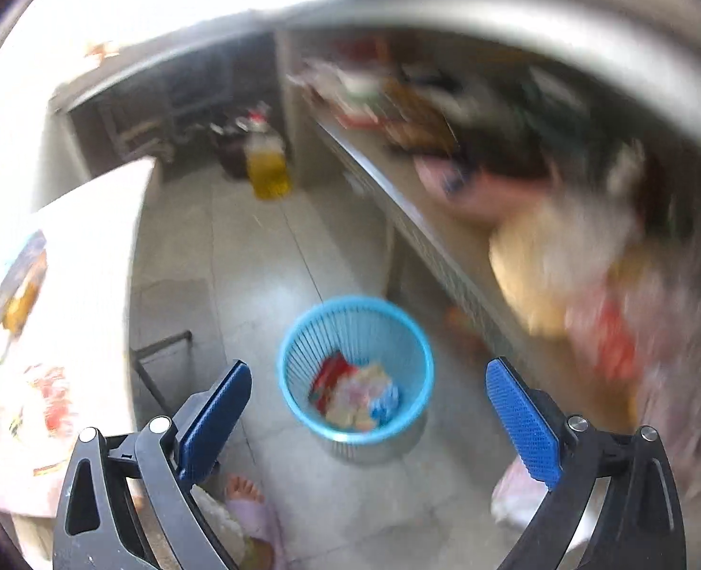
Of the pair the cluttered low shelf at pixel (410, 218) and the spot at (374, 226), the one farther out is the spot at (374, 226).
Of the pair the spot at (280, 281) and the basket at pixel (291, 346), the one farther out is the spot at (280, 281).
Of the pair the pale slipper at pixel (253, 508) and the spot at (311, 72), the one farther out is the spot at (311, 72).
Of the pair the spot at (360, 125) and the wrappers at pixel (358, 396), the one farther out is the spot at (360, 125).
Of the pair the spot at (306, 267) and the spot at (373, 162), the one farther out is the spot at (306, 267).
Looking through the camera, the spot at (285, 128) is about 37.8in away.
The direct distance between the wrappers at pixel (358, 396) and the spot at (311, 72) works out to 36.6in.
Between the spot at (285, 128) and the basket at pixel (291, 346), the distance is 33.9in.
